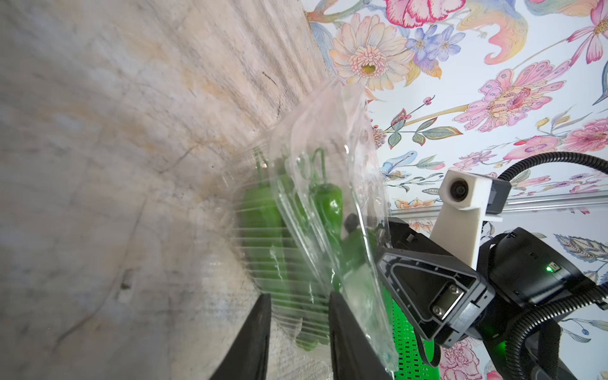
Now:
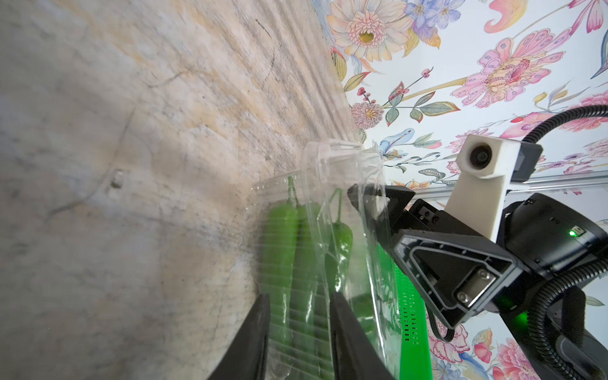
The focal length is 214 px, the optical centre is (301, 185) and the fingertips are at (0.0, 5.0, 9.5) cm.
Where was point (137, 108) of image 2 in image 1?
[148, 198]
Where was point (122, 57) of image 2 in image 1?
[135, 150]
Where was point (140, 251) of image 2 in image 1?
[147, 351]
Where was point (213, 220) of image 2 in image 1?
[221, 293]
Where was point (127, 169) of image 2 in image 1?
[137, 266]
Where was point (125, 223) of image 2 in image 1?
[134, 325]
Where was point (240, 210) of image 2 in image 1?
[247, 274]
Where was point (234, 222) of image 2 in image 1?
[241, 289]
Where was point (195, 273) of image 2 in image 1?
[204, 356]
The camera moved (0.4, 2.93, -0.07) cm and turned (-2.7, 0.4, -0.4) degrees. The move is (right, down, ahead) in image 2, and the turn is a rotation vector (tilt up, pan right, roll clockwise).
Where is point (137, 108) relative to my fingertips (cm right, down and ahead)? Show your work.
In image 1: (148, 198)
Lens distortion: small
With the camera's turn undone = (148, 198) rotated by (2.7, -0.4, 0.4) degrees = (146, 187)
Shift in y = 187 - 108 = 79 px
Pixels from centre = 187 - 185 = 2 px
Depth = (focal length * move down - pixels from centre * move ahead) / shift = (214 * 2.93 - 2 * (-0.07)) / 79 = (627.02 - (-0.14)) / 79 = 627.16 / 79 = 7.9 cm
Right of the camera: about -6.1 cm
Down from the camera: about -2.7 cm
Offset = (right, down, depth) - fingertips = (-6.1, -2.7, 7.9) - (0.0, 5.0, 9.5) = (-6.1, -7.7, -1.6) cm
Between the fingers? no
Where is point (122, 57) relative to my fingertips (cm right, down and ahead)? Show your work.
In image 1: (135, 150)
Lens distortion: small
With the camera's turn undone = (135, 150) rotated by (2.7, -0.4, 0.4) degrees = (131, 138)
Shift in y = 138 - 57 = 81 px
Pixels from centre = 138 - 185 = -47 px
Depth = (focal length * move down - pixels from centre * move ahead) / shift = (214 * 2.93 - (-47) * (-0.07)) / 81 = (627.02 - 3.29) / 81 = 623.73 / 81 = 7.7 cm
Right of the camera: about -6.5 cm
Down from the camera: about -4.3 cm
Offset = (right, down, depth) - fingertips = (-6.5, -4.3, 7.7) - (0.0, 5.0, 9.5) = (-6.5, -9.3, -1.8) cm
Between the fingers? no
